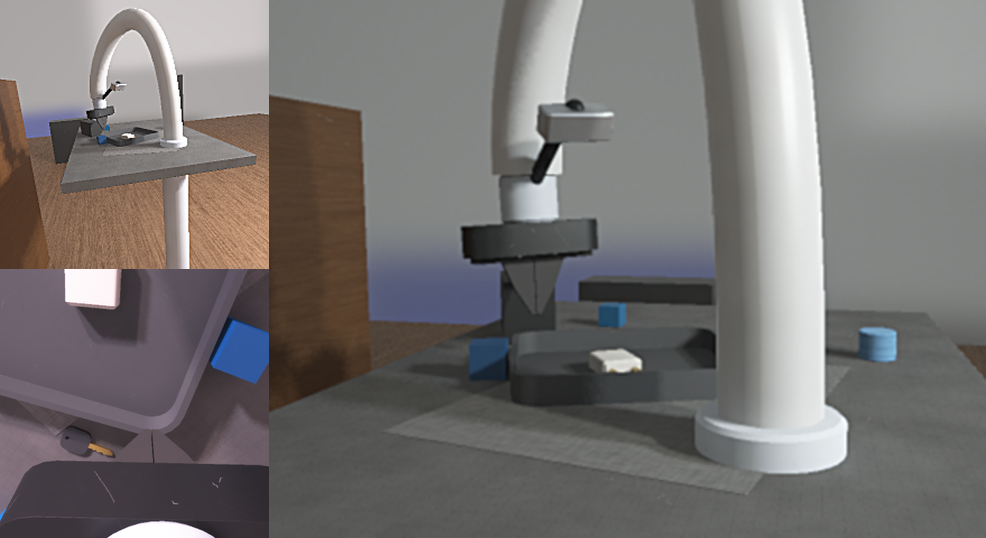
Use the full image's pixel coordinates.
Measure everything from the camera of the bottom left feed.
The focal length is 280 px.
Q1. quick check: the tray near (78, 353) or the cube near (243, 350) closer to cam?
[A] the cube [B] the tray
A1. [A]

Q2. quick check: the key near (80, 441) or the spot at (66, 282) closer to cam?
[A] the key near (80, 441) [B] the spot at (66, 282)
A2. [B]

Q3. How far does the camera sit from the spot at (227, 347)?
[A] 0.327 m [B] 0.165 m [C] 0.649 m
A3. [B]

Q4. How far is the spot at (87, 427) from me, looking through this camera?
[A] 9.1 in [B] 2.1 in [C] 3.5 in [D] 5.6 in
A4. [A]

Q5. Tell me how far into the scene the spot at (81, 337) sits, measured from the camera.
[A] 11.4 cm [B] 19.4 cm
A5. [B]

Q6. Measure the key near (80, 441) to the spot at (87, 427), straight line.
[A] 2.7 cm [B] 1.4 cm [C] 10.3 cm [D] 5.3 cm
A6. [B]

